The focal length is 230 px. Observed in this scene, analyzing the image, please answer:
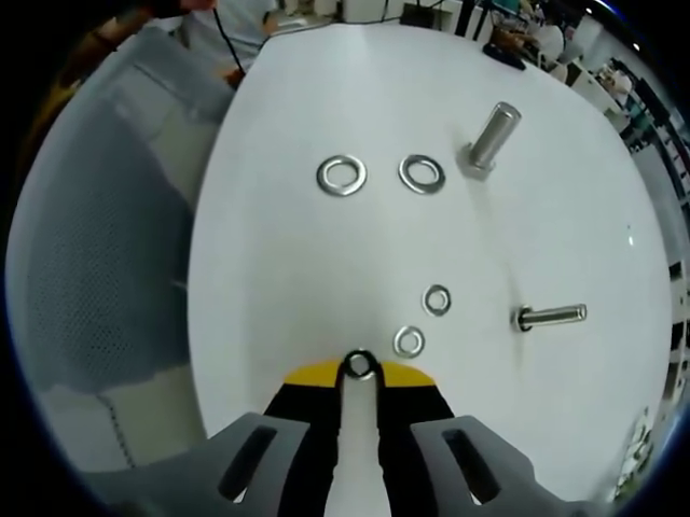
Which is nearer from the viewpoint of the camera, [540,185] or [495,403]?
[495,403]

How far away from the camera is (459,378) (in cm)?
11.8

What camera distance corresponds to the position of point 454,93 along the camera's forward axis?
18.6 centimetres

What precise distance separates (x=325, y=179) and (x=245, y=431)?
150 millimetres

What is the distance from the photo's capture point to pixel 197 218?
148 millimetres

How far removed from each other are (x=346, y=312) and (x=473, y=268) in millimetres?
87

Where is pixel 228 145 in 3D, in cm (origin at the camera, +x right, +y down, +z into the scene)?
(-11.3, -10.7, 16.6)

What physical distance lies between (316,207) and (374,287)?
6.4cm

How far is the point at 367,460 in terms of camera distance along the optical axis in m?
0.10

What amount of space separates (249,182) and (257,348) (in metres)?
0.12

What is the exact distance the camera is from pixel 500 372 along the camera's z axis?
118mm

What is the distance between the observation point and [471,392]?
11.5 centimetres

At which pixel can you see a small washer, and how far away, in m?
(361, 365), 0.122 m

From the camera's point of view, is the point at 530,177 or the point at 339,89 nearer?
the point at 530,177

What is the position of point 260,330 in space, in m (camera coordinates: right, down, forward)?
(-0.056, 0.040, 0.128)

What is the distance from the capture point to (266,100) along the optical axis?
0.18 m

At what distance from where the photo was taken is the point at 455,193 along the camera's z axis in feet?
0.49

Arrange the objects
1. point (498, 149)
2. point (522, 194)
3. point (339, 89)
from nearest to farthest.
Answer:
point (498, 149), point (522, 194), point (339, 89)
